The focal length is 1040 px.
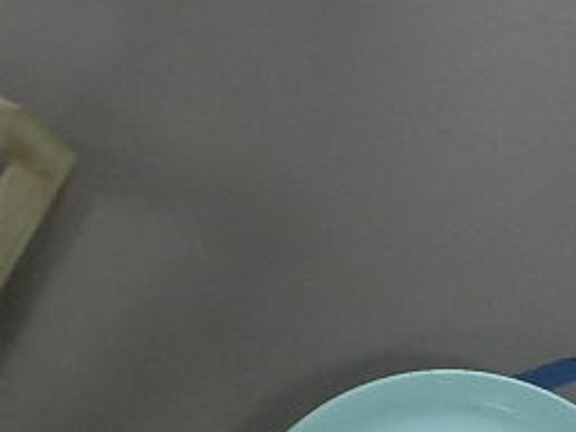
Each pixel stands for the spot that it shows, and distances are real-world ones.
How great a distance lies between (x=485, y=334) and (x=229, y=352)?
103mm

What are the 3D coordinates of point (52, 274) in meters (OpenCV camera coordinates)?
(-0.096, 0.023, 0.438)

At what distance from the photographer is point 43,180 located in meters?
0.435

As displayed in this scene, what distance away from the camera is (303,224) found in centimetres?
43.7

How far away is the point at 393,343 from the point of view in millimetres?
426

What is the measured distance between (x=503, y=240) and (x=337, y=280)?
0.071 metres

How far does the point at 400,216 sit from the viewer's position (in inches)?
17.15

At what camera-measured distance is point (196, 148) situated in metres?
0.445

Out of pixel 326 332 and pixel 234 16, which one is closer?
pixel 326 332

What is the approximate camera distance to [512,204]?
17.09 inches

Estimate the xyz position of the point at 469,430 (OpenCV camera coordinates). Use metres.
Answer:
(0.071, 0.083, 0.414)

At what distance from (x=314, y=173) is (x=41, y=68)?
128 mm

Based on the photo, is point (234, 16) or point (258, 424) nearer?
point (258, 424)

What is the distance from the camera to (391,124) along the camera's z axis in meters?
0.443

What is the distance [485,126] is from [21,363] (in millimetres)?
214

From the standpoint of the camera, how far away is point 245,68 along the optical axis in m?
0.452

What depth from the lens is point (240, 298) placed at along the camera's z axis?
433 millimetres

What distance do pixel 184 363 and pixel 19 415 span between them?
6.7cm

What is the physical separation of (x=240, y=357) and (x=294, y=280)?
0.037 meters

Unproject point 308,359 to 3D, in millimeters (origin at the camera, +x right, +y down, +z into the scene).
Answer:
(8, 57, 427)
